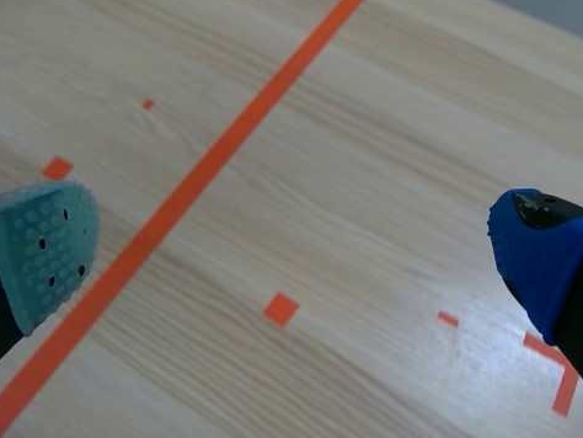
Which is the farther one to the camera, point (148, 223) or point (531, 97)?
point (531, 97)

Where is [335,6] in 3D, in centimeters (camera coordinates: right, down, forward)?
(4.4, -21.6, 47.5)

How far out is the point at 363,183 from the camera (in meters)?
0.391

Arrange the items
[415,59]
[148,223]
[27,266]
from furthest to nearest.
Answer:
1. [415,59]
2. [148,223]
3. [27,266]

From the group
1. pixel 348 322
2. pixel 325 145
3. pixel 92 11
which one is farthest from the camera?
pixel 92 11

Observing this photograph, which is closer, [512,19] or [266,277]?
[266,277]

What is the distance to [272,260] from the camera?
36.5 cm

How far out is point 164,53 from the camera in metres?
0.452

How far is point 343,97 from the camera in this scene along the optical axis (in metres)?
0.427

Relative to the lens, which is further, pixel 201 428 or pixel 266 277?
pixel 266 277

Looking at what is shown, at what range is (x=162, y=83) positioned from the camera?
437 millimetres

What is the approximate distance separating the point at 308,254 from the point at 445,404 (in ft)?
0.463

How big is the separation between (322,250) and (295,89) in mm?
156

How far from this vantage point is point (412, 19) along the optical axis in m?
0.466

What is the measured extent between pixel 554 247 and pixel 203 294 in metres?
0.295

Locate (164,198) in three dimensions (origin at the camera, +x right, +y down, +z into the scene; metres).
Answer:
(-0.099, -0.016, 0.389)

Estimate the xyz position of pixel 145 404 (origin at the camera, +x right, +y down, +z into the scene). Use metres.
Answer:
(-0.094, 0.119, 0.327)

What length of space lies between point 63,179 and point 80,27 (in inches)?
6.60

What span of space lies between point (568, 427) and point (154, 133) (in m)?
0.382

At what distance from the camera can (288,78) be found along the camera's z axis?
0.437m

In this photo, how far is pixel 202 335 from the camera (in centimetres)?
34.4

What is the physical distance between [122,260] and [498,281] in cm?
28.1

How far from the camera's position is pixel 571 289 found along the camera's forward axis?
3.37 inches
